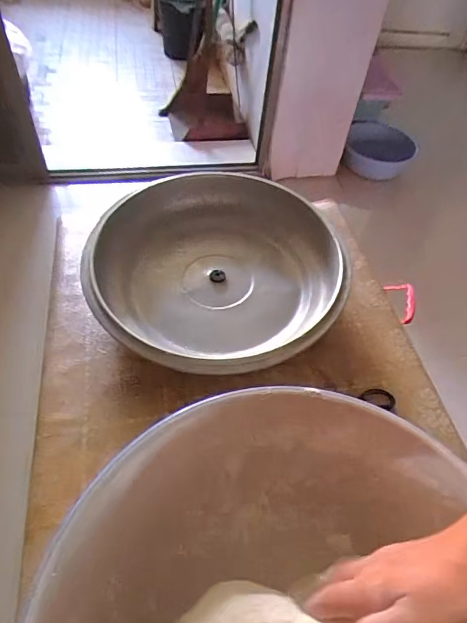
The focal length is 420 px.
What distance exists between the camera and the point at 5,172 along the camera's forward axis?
4.570 ft

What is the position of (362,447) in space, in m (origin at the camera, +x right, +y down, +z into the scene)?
(0.128, 0.135, 0.418)

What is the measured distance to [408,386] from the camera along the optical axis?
0.58m

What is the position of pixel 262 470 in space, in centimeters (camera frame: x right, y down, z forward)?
(3.1, 16.6, 44.1)

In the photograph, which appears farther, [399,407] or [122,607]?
[399,407]

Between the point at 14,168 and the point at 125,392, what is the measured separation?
117.8cm

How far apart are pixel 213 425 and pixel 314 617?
0.17 meters

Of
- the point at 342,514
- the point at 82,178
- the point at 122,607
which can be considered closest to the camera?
the point at 122,607

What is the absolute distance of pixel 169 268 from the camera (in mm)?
665

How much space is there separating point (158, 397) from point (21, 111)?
1.18m

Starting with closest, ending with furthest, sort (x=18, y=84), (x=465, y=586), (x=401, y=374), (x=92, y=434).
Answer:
(x=465, y=586) → (x=92, y=434) → (x=401, y=374) → (x=18, y=84)

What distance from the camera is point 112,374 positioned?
1.826ft

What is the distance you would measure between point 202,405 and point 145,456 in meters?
0.07

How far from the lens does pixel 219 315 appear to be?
616mm

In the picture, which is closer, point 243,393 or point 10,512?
point 243,393

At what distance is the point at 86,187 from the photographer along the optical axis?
150.8 centimetres

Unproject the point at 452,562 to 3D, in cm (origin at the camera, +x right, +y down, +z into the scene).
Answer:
(13.8, 15.9, 26.8)

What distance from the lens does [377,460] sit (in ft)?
1.37

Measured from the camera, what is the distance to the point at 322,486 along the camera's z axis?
448 mm

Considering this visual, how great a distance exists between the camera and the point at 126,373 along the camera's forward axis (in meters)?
0.56

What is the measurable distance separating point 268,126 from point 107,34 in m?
1.10

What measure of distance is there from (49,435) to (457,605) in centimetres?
43.0

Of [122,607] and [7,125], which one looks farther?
[7,125]
